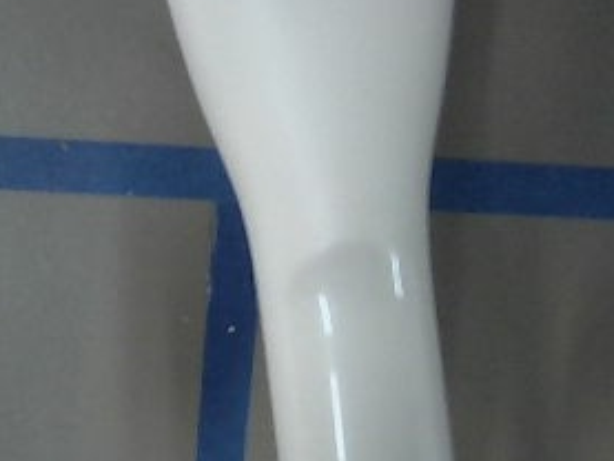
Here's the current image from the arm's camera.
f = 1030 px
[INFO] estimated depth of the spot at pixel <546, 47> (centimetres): 19.0
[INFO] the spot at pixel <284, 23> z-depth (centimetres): 12.7
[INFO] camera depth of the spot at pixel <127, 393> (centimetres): 19.7
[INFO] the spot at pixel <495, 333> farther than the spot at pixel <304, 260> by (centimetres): 7.1
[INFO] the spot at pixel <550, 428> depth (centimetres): 21.2
